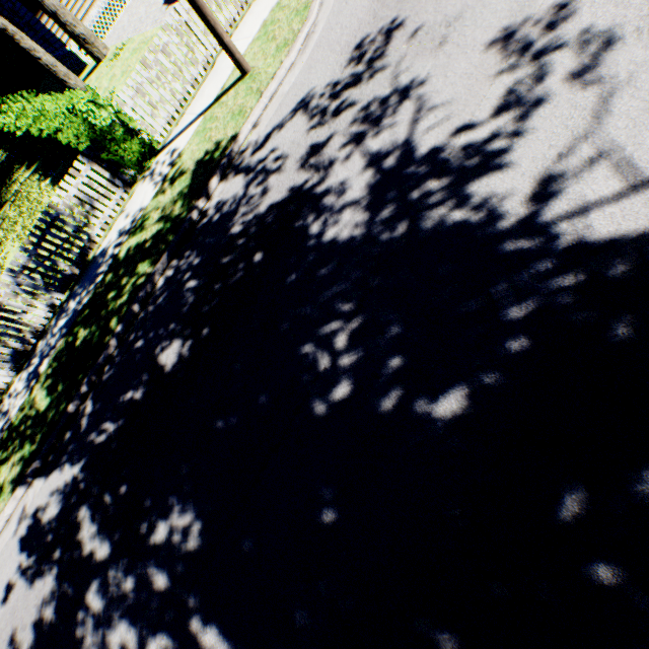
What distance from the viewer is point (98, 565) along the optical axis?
179 inches

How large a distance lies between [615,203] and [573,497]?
8.04ft

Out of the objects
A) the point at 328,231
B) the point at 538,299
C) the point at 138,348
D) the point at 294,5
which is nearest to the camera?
the point at 538,299

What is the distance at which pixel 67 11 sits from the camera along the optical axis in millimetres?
15406

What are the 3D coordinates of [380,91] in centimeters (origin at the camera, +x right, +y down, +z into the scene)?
(85, -350, 488)

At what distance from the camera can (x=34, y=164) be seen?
1691 cm

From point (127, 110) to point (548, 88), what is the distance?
875 centimetres

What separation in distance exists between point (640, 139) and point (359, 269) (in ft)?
9.13

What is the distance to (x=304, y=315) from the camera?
4156 mm

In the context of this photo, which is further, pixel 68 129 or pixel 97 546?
pixel 68 129

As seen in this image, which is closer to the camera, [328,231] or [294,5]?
[328,231]

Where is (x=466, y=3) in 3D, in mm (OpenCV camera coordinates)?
(2003, -4513, 4562)

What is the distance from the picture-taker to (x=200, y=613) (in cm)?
350

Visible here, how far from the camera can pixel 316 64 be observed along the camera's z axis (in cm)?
609

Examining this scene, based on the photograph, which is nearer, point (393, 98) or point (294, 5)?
point (393, 98)

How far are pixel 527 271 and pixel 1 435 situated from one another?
10.7 meters

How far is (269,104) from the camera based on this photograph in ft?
21.4

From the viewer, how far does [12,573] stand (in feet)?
18.2

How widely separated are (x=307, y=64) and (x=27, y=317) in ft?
28.7

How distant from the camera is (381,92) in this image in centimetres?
486

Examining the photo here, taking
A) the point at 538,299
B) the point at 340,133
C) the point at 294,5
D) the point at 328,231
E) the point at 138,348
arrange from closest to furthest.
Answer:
the point at 538,299, the point at 328,231, the point at 340,133, the point at 138,348, the point at 294,5

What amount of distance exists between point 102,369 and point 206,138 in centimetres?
535

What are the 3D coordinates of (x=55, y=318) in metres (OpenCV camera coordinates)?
(-6.75, -0.14, 8.14)
